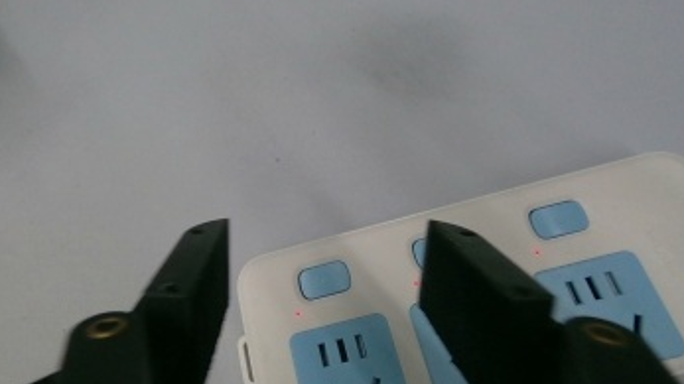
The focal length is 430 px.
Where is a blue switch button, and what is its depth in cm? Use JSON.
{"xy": [558, 219], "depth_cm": 14.8}
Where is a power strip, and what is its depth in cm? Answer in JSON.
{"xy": [357, 383], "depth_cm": 14.0}
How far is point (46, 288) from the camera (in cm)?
20.4
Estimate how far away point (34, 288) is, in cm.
20.5
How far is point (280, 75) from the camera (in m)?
0.222
